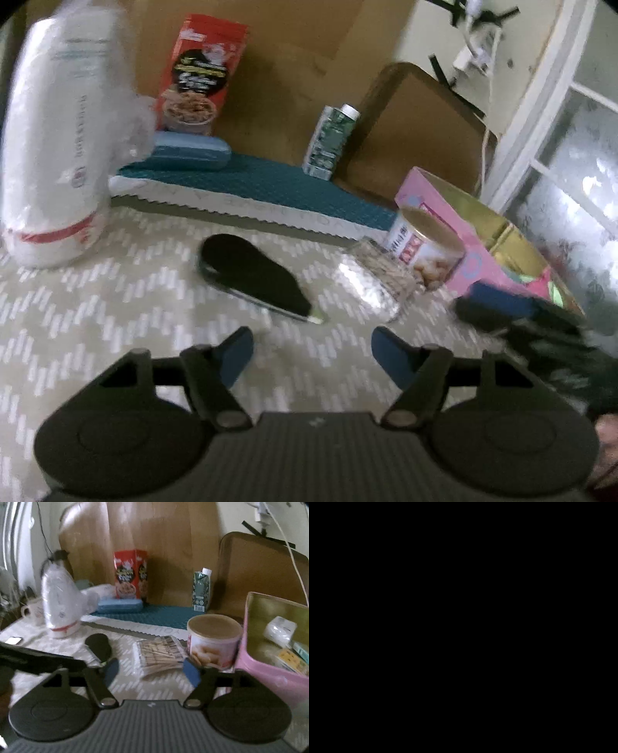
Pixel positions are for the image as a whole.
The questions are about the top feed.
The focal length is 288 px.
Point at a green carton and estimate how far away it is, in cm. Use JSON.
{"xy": [331, 142], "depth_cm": 42.9}
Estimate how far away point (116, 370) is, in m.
0.072
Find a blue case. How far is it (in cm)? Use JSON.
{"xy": [190, 153], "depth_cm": 28.1}
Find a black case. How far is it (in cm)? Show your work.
Location: (251, 279)
Opposite edges: (198, 250), (304, 294)
Size in pixels = sqrt((304 - 198)**2 + (294 - 250)**2) = 115 px
Physical size ~ 7.9 cm
Distance = focal length * physical size / size in pixels = 288 * 7.9 / 115 = 19.8 cm
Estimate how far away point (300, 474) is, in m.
0.042
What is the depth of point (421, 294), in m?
0.278
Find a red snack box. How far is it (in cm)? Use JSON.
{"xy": [201, 73], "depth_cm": 26.8}
